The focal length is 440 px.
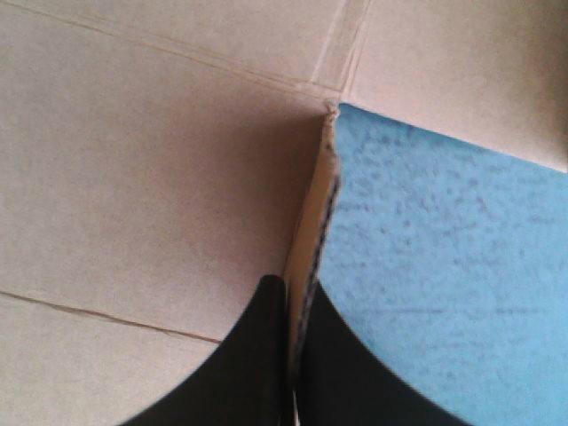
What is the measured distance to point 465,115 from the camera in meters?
0.199

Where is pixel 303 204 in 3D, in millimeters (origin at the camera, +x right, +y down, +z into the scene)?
(9, 5, 199)

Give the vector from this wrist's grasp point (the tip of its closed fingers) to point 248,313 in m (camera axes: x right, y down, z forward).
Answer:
(-0.009, -0.006, -0.026)

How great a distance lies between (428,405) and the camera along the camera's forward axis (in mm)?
65

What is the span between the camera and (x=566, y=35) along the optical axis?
19.7 centimetres

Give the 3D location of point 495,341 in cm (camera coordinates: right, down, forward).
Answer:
(11.4, 8.0, 23.8)

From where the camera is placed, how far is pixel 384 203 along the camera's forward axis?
206mm

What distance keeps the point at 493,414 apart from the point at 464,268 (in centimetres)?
9.5

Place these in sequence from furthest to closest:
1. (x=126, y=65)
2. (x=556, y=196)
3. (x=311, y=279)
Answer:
(x=556, y=196) > (x=126, y=65) > (x=311, y=279)

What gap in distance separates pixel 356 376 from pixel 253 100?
131mm

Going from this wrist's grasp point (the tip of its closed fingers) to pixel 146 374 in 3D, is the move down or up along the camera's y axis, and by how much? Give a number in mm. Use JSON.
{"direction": "down", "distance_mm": 52}

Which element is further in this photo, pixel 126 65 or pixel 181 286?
pixel 181 286

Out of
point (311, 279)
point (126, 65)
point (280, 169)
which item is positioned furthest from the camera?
point (280, 169)

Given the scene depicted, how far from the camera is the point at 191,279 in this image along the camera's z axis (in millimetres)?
197

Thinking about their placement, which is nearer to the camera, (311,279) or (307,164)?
(311,279)

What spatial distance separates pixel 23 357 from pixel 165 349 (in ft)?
0.194

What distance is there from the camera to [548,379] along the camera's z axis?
252 millimetres

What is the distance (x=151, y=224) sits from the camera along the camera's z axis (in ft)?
0.614

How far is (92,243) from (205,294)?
53mm

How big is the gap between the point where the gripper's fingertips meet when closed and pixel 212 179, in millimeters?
81

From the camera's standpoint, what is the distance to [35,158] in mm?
171

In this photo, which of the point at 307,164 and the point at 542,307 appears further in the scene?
the point at 542,307

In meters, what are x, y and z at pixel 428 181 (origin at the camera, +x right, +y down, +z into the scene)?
(0.068, -0.005, 0.207)

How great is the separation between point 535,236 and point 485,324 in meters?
0.053

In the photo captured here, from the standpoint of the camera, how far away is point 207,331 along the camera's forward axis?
205 mm

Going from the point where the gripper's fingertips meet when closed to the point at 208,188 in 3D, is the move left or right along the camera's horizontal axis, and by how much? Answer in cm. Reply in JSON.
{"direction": "left", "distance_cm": 3.4}

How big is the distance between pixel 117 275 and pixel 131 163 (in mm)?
50
